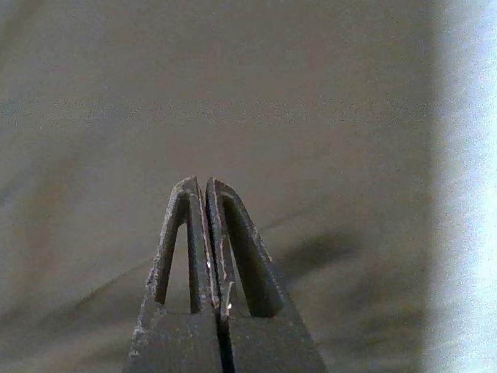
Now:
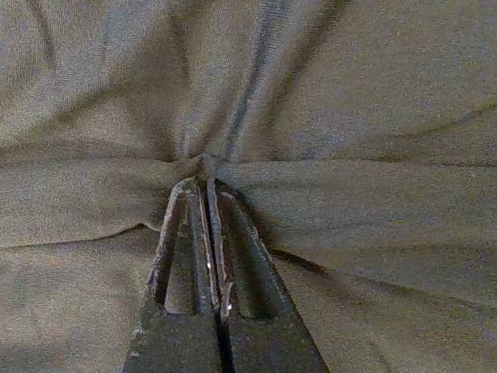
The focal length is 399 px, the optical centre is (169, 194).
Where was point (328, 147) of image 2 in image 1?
[76, 300]
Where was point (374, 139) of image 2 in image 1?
[95, 294]
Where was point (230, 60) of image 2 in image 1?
[26, 265]
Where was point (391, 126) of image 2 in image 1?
[100, 288]
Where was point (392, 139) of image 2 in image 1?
[103, 293]
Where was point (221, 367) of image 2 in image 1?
on the gripper
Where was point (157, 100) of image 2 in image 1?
out of view
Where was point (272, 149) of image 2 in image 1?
[53, 305]
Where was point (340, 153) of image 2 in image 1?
[83, 303]
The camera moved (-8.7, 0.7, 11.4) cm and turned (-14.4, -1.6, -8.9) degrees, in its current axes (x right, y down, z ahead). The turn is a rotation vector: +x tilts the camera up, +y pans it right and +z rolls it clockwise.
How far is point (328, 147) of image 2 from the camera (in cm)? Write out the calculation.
Same point in image 1: (76, 300)
Lens distortion: small
With the camera's turn undone = (76, 300) rotated by (14.4, 1.6, 8.9) degrees = (83, 183)
Disparity in x = 83 - 328 = -245 px
Pixels from centre = 83 - 169 = -86 px
Depth = (focal length · move right - pixels from centre · move ahead) / disparity = (399 · (-8.7) - (-86) · 11.4) / (-245) = (-3471.3 - (-980.4)) / (-245) = -2490.9 / (-245) = 10.2 cm
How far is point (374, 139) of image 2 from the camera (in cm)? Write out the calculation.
Same point in image 1: (95, 294)
Lens distortion: small
With the camera's turn undone = (95, 294) rotated by (14.4, 1.6, 8.9) degrees = (102, 181)
Disparity in x = 102 - 374 = -272 px
Pixels from centre = 102 - 169 = -67 px
Depth = (focal length · move right - pixels from centre · move ahead) / disparity = (399 · (-8.7) - (-67) · 11.4) / (-272) = (-3471.3 - (-763.8)) / (-272) = -2707.5 / (-272) = 10.0 cm
